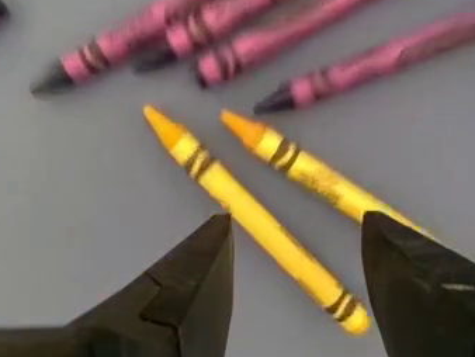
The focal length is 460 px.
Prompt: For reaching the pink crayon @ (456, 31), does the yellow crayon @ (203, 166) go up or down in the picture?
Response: Up.

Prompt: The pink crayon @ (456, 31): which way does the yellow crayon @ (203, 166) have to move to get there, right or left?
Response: Right.

